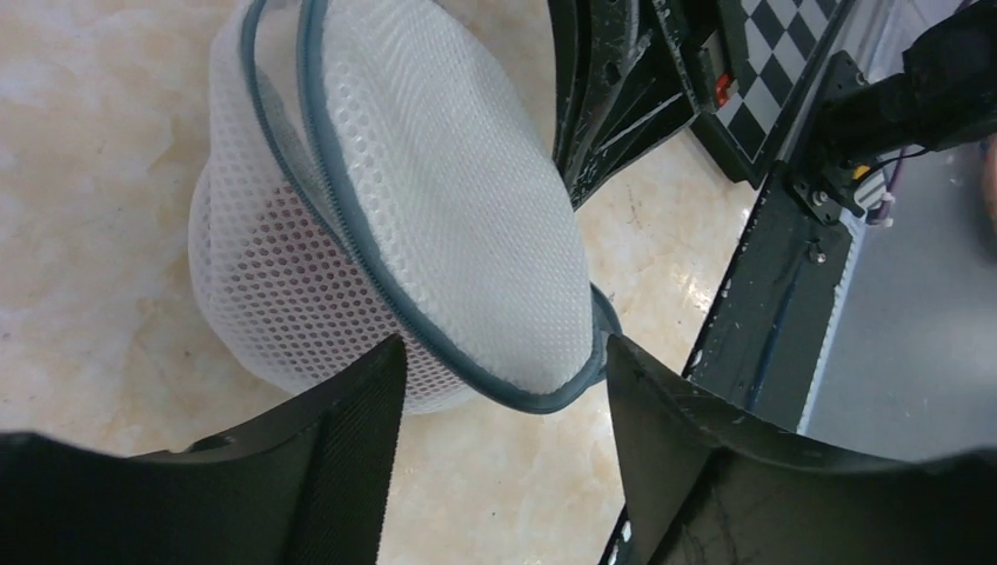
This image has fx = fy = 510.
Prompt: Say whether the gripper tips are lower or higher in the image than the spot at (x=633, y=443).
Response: higher

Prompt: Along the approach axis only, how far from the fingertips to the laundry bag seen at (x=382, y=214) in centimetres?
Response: 1.4 centimeters

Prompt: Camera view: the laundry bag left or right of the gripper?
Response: left

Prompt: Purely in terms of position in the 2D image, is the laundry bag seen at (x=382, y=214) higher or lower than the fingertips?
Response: higher

